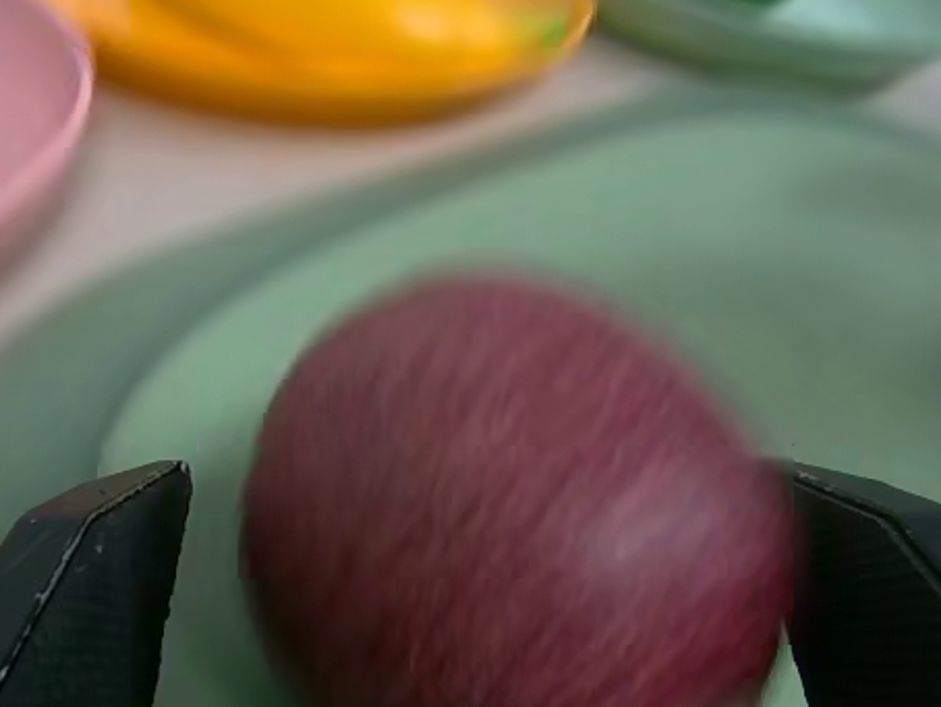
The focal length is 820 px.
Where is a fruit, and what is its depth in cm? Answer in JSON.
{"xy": [517, 548], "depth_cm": 7.2}
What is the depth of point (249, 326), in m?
0.16
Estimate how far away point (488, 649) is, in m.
0.07
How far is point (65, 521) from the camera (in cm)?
7.6
